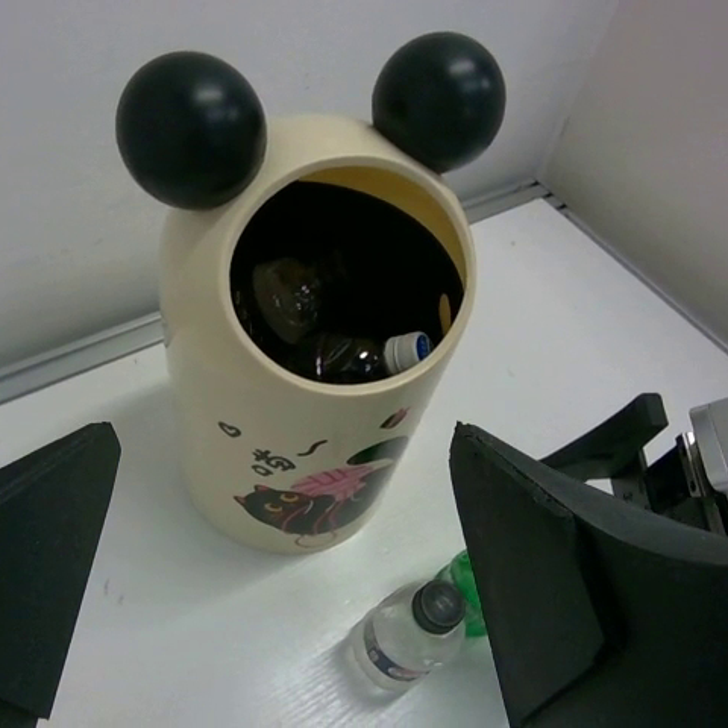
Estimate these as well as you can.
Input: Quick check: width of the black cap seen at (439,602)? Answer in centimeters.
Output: 3.1 cm
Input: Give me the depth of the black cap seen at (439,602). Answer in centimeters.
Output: 36.2 cm
